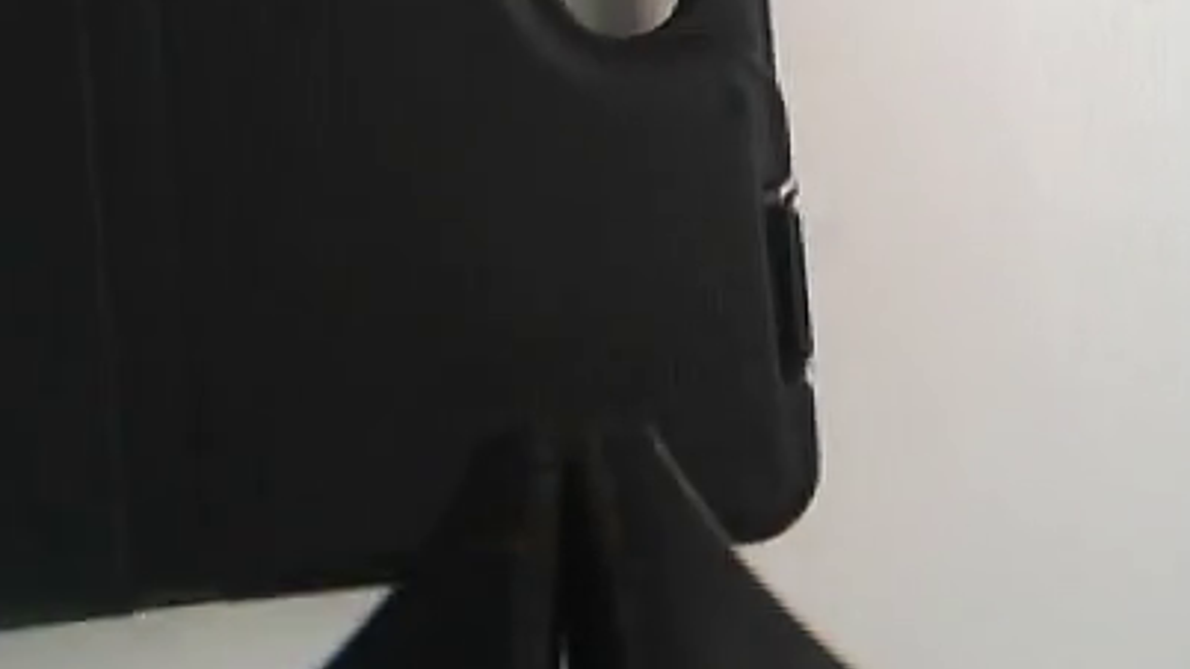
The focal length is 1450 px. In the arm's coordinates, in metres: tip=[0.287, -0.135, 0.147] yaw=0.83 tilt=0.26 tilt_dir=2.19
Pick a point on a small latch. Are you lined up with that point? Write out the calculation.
Small latch: pixel (788, 282)
Spot straight below the gripper: (526, 334)
Offset right in the image ≈ 0.042 m
Offset up in the image ≈ 0.007 m
Image right, in the arm's axes = (cos(yaw), sin(yaw)) = (cos(0.83), sin(0.83)) = (0.675, 0.738)
Image up, in the arm's axes = (-sin(yaw), cos(yaw)) = (-0.738, 0.675)
Move = offset right · image right + offset up · image up = 0.042 · (0.675, 0.738) + 0.007 · (-0.738, 0.675) = (0.023, 0.036) m
Goal = tip + move = (0.287, -0.135) + (0.023, 0.036) = (0.310, -0.099) m
Length of the move = √(0.023² + 0.036²) = 0.043 m
Lined up (within 0.02 m)? 0.043 ≥ 0.02, so no
